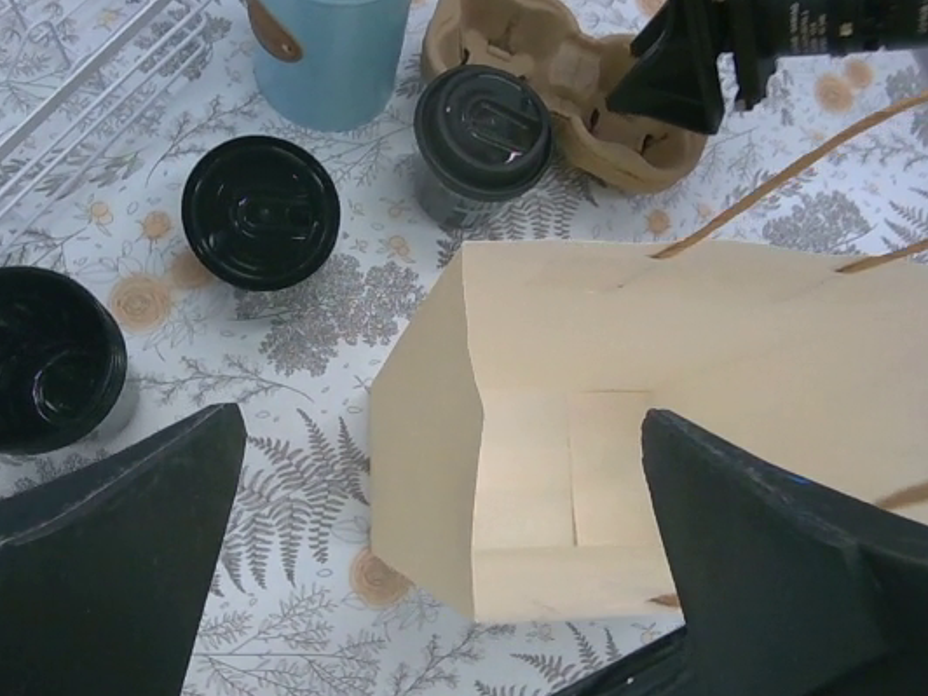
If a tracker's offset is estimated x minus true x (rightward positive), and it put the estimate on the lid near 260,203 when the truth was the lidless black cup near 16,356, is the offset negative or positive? Positive
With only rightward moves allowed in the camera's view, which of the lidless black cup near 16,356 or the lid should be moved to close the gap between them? The lidless black cup
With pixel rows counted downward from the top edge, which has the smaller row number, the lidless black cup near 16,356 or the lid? The lid
